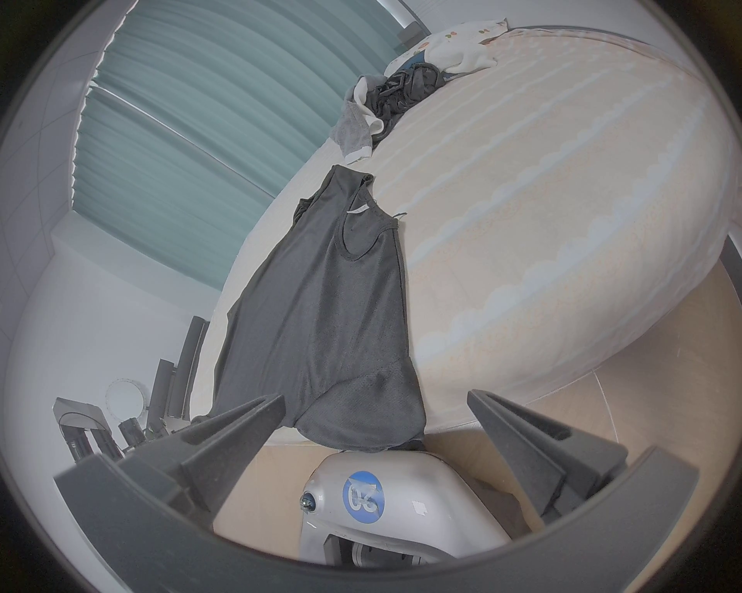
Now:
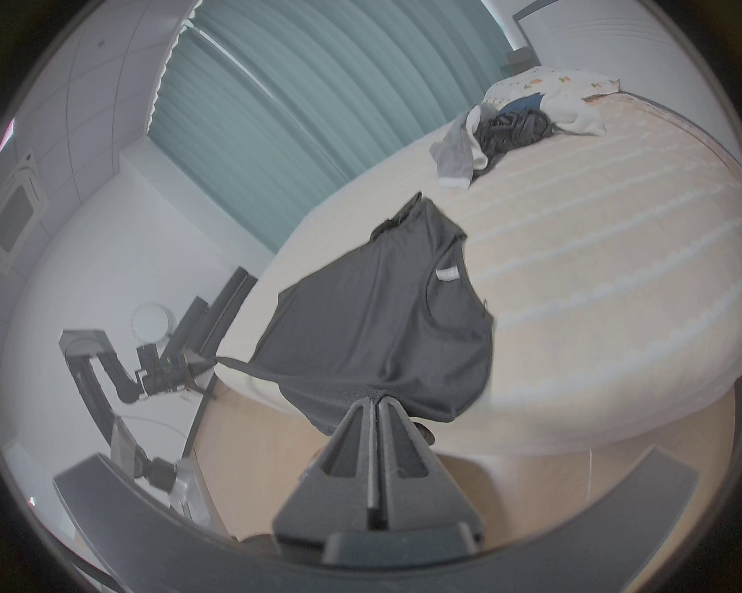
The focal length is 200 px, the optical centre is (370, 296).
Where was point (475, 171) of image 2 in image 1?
[374, 137]
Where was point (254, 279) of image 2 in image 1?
[208, 322]
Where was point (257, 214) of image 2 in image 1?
[197, 258]
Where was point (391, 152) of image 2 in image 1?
[308, 157]
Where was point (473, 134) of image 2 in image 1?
[363, 104]
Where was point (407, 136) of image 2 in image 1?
[321, 138]
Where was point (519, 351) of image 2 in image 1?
[451, 272]
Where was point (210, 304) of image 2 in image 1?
[176, 363]
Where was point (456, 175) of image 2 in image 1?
[357, 147]
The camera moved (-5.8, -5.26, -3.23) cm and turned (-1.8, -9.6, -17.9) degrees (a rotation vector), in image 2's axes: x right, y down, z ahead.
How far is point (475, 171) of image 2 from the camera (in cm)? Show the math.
Same point in image 1: (374, 137)
Lens distortion: too large to triangulate
Depth: about 38.3 cm
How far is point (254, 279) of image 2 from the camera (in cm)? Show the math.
Same point in image 1: (208, 322)
Lens distortion: too large to triangulate
Depth: about 241.5 cm
